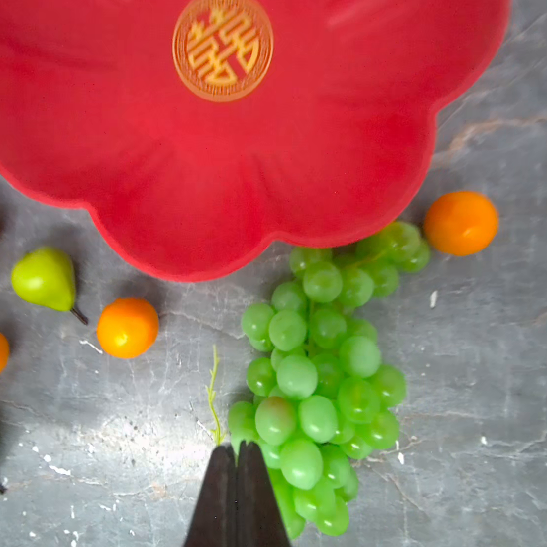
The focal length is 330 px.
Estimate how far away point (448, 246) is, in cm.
17.6
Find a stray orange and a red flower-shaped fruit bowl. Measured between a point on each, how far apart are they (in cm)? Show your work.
Stray orange: pixel (127, 327), depth ≈ 17.4 cm
Red flower-shaped fruit bowl: pixel (223, 111), depth ≈ 19.9 cm
Gap in the image plane ≈ 12.7 cm
Depth gap = 19.9 - 17.4 = 2.5 cm
Total distance = √(gap in the image plane² + depth gap²) = √(12.7² + 2.5²) = 12.9 cm
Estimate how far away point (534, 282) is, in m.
0.19
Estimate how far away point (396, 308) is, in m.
0.20
